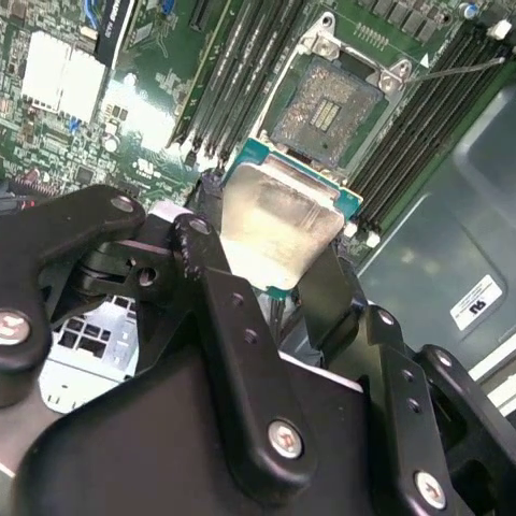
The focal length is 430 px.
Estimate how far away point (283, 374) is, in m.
0.074
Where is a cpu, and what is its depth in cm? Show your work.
Location: (281, 215)
Opposite edges: (223, 188), (322, 250)
Size in pixels = √((322 - 223)² + (250 - 188)²) = 117 px
Real size ≈ 4.2 cm
Depth = focal length × real size / size in pixels = 430 × 4.2 / 117 = 15.4 cm
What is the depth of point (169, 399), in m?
0.067
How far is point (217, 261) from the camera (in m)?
0.101
